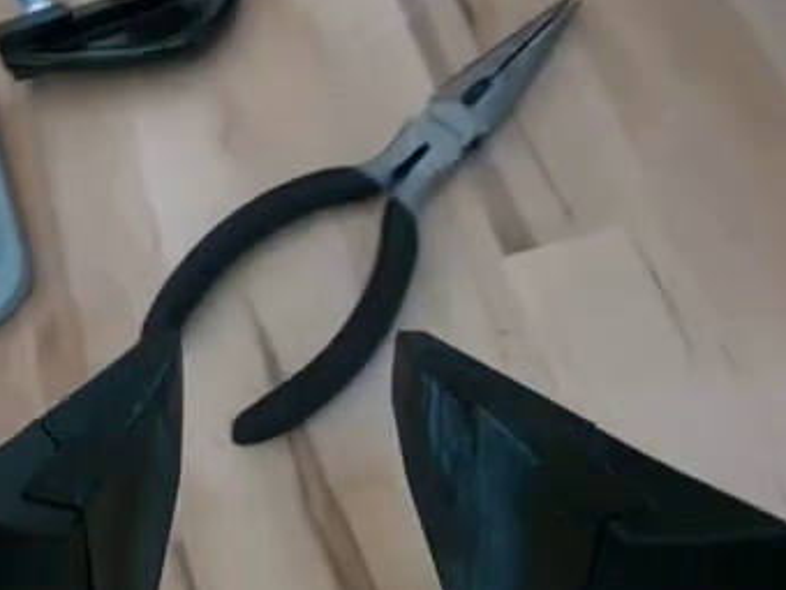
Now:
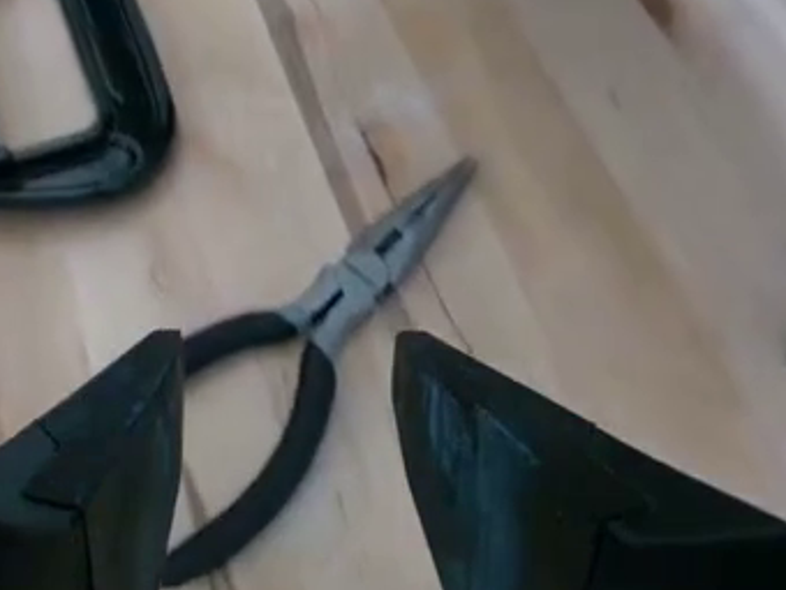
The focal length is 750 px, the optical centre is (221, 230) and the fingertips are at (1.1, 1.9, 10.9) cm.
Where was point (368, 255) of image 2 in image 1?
[454, 107]
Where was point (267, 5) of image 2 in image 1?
out of view
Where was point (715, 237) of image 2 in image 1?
out of view
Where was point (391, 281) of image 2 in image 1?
[479, 133]
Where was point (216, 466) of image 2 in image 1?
[291, 327]
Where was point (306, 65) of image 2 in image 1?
out of view
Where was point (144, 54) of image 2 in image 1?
out of view
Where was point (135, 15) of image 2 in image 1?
out of view
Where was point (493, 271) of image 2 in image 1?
[594, 120]
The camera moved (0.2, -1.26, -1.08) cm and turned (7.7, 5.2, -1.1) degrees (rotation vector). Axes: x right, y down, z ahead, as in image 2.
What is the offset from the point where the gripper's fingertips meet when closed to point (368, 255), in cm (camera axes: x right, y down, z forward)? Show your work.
Match in image 1: (454, 107)
Lens distortion: small
Without the rotation = (454, 107) rotated by (-7.7, -5.2, 1.1) degrees = (380, 214)
Parallax in y = 214 - 255 = -41 px
Pixels from centre = 214 - 230 = -16 px
Depth = (focal length * move down - pixels from centre * move ahead) / parallax = (750 * (-1.26) - (-16) * (-1.08)) / (-41) = (-945 - 17.28) / (-41) = -962.28 / (-41) = 23.5 cm
Right of the camera = (x - centre x) * depth / focal length = (368 - 221) * 23.5 / 750 = 4.6 cm
Down from the camera = (y - centre y) * depth / focal length = (255 - 230) * 23.5 / 750 = 0.8 cm
From the fingertips = (right, down, depth) - fingertips = (4.6, 0.8, 23.5) - (1.1, 1.9, 10.9) = (3.5, -1.1, 12.6) cm
Between the fingers? no
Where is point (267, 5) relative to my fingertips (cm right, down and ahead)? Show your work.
Match in image 1: out of view, so can't triangulate
Depth by eye ~ 28.5 cm
Right of the camera = (x - centre x) * depth / focal length = (267 - 221) * 28.5 / 750 = 1.7 cm
Down from the camera = (y - centre y) * depth / focal length = (5 - 230) * 28.5 / 750 = -8.6 cm
From the fingertips = (right, down, depth) - fingertips = (1.7, -8.6, 28.5) - (1.1, 1.9, 10.9) = (0.6, -10.5, 17.6) cm
Between the fingers? no
